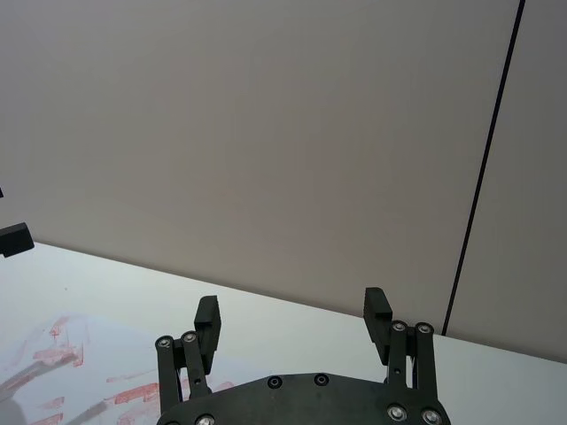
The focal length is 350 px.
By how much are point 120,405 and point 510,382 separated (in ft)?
1.324

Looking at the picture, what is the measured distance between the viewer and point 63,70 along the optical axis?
0.457 meters

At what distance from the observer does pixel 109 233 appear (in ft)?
1.816

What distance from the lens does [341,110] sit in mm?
377

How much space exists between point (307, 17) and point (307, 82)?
2.46 inches

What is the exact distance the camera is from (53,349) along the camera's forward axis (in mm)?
381

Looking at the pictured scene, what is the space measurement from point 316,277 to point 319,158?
0.546ft

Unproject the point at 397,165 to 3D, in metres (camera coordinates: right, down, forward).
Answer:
(0.125, -0.053, 0.388)

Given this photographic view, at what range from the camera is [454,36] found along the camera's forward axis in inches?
12.41

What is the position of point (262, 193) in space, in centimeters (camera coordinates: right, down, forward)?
(-3.0, -2.5, 45.9)

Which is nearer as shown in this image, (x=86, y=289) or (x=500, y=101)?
(x=500, y=101)

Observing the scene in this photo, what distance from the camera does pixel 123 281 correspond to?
490 mm

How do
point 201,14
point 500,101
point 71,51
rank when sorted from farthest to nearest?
point 71,51, point 201,14, point 500,101

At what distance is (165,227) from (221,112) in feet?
0.662

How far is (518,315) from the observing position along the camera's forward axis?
41.8 cm

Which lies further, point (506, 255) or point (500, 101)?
point (506, 255)

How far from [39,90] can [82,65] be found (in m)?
0.090

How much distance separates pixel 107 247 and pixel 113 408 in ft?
0.984

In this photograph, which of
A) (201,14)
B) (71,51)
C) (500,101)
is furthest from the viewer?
(71,51)

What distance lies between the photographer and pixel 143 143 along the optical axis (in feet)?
1.573

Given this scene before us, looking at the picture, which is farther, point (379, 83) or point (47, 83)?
point (47, 83)

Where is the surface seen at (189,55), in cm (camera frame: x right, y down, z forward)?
(-11.2, -18.3, 40.2)

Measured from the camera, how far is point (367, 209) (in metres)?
0.427
